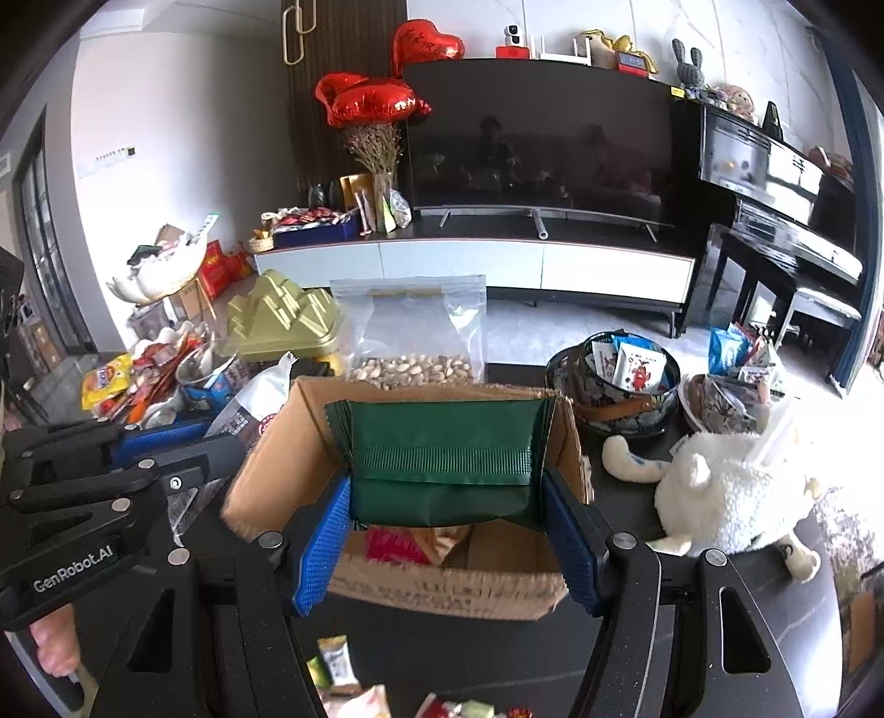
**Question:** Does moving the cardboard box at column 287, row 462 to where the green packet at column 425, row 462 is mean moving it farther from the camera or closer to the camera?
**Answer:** Closer

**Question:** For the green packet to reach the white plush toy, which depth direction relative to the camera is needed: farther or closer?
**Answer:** Farther

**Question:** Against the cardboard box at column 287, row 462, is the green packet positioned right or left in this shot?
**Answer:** Right

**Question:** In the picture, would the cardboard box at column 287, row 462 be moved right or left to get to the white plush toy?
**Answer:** Right

